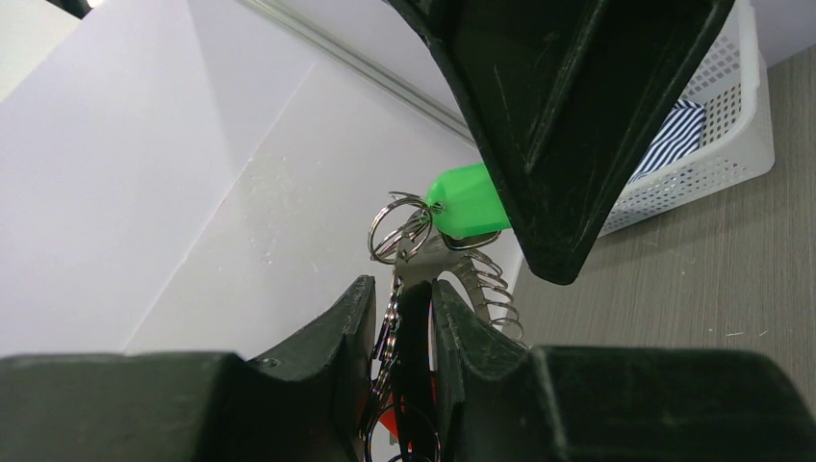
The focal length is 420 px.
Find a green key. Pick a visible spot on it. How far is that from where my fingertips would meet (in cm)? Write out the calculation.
Where the fingertips would meet: pixel (400, 283), depth ≈ 14.9 cm
Green key: pixel (471, 216), depth ≈ 13.1 cm
Forward = object depth - fingertip depth = 13.1 - 14.9 = -1.8 cm
Right of the fingertips ≈ 2.3 cm
Down from the fingertips ≈ -2.3 cm
Distance = sqrt(forward^2 + right^2 + down^2) = sqrt((-1.8)^2 + 2.3^2 + (-2.3)^2) = 3.7 cm
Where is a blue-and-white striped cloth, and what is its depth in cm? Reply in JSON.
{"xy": [675, 141], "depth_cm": 60.1}
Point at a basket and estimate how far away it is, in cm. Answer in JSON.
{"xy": [732, 158], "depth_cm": 45.4}
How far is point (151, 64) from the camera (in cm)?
73.3
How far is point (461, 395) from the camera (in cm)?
6.8
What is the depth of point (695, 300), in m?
0.48
